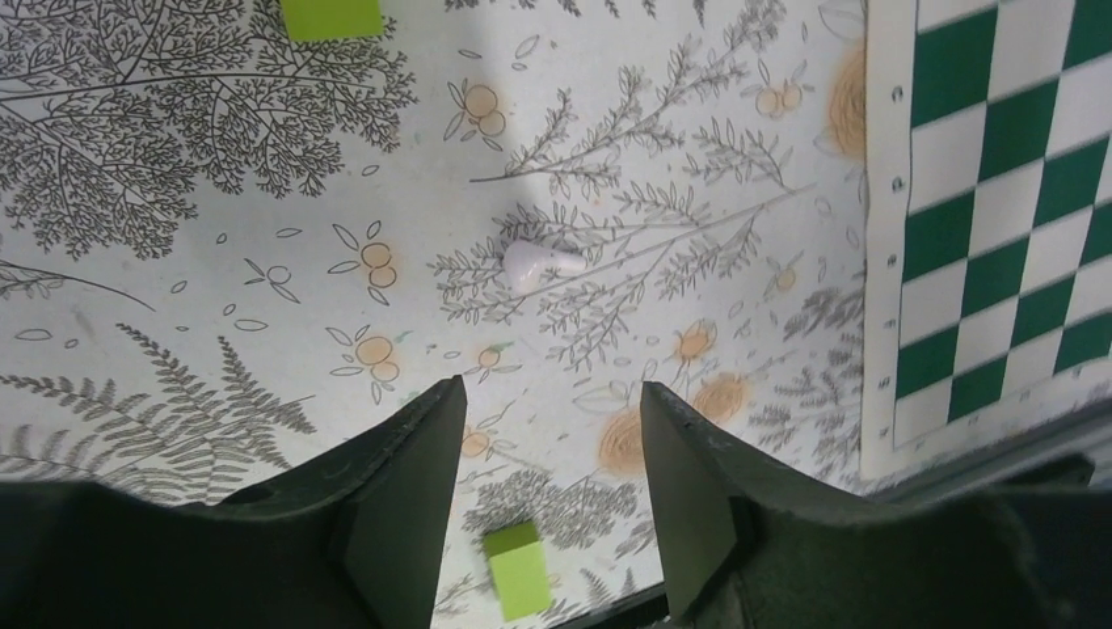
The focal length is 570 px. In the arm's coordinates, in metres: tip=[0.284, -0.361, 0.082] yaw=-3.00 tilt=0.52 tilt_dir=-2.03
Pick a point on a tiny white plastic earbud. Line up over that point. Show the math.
Tiny white plastic earbud: pixel (526, 261)
Spot straight below the gripper: (495, 292)
Offset right in the picture ~ 0.011 m
Offset up in the picture ~ 0.013 m
Picture right, in the arm's axes = (cos(yaw), sin(yaw)) = (cos(-3.00), sin(-3.00)) = (-0.990, -0.141)
Picture up, in the arm's axes = (-sin(yaw), cos(yaw)) = (0.141, -0.990)
Move = offset right * picture right + offset up * picture up = 0.011 * (-0.990, -0.141) + 0.013 * (0.141, -0.990) = (-0.009, -0.014) m
Target = tip + move = (0.284, -0.361) + (-0.009, -0.014) = (0.275, -0.375) m
Distance to move = sqrt((-0.009)**2 + (-0.014)**2) = 0.017 m
Already lined up (within 0.02 m)? 0.017 < 0.02, so yes
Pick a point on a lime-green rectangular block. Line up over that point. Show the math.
Lime-green rectangular block: pixel (512, 544)
Spot straight below the gripper: (495, 292)
Offset right in the picture ~ 0.001 m
Offset up in the picture ~ -0.122 m
Picture right, in the arm's axes = (cos(yaw), sin(yaw)) = (cos(-3.00), sin(-3.00)) = (-0.990, -0.141)
Picture up, in the arm's axes = (-sin(yaw), cos(yaw)) = (0.141, -0.990)
Move = offset right * picture right + offset up * picture up = 0.001 * (-0.990, -0.141) + (-0.122) * (0.141, -0.990) = (-0.018, 0.121) m
Target = tip + move = (0.284, -0.361) + (-0.018, 0.121) = (0.266, -0.240) m
Distance to move = sqrt((-0.018)**2 + 0.121**2) = 0.122 m
Already lined up (within 0.02 m)? 0.122 >= 0.02, so no
